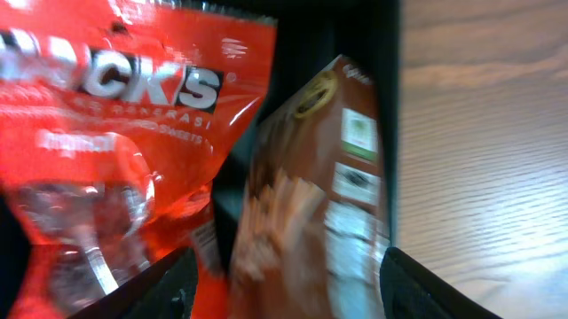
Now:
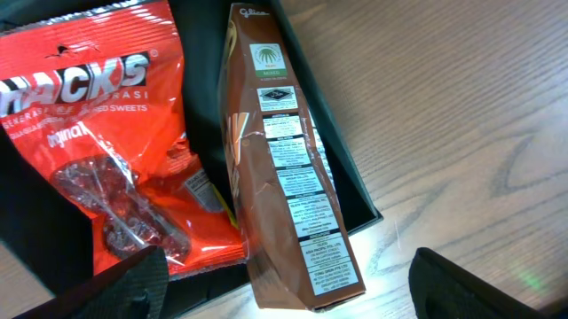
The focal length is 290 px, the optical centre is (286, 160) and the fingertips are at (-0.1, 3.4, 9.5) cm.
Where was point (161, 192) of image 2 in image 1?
[162, 241]
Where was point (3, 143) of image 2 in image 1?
out of view
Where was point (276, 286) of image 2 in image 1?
out of view
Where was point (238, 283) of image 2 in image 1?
out of view
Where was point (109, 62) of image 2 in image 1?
[168, 65]
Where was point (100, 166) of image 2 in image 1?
[109, 195]
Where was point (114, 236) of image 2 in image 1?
[66, 281]
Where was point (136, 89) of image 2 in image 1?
[199, 114]
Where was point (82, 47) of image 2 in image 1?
[145, 35]
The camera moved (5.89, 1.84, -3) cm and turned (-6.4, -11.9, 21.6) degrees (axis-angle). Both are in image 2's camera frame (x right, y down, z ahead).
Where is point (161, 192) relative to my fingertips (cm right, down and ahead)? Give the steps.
Match in image 1: (162, 241)
Lens distortion: small
With the camera's turn undone = (162, 241) rotated by (6.4, 11.9, -21.6) degrees = (258, 230)
Shift in x = 258 - 161 = 97 px
Pixels from centre = 258 - 286 = -28 px
Depth = (focal length * move right - pixels from centre * move ahead) / shift = (290 * 5.89 - (-28) * (-3)) / 97 = (1708.1 - 84) / 97 = 1624.1 / 97 = 16.7 cm
Right of the camera = (x - centre x) * depth / focal length = (161 - 286) * 16.7 / 290 = -7.2 cm
Down from the camera = (y - centre y) * depth / focal length = (192 - 160) * 16.7 / 290 = 1.8 cm
Offset = (right, down, depth) - fingertips = (-7.2, 1.8, 16.7) - (-0.1, 3.4, 9.5) = (-7.1, -1.6, 7.2) cm
Would the fingertips close on that exact spot? no
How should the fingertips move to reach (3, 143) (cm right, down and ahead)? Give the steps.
Match in image 1: out of view, so can't triangulate
Estimated depth ~ 17.2 cm
Right of the camera ~ -17.0 cm
Down from the camera ~ -1.0 cm
Offset = (right, down, depth) - fingertips = (-17.0, -1.0, 17.2) - (-0.1, 3.4, 9.5) = (-16.9, -4.4, 7.7) cm
Would the fingertips close on that exact spot? no
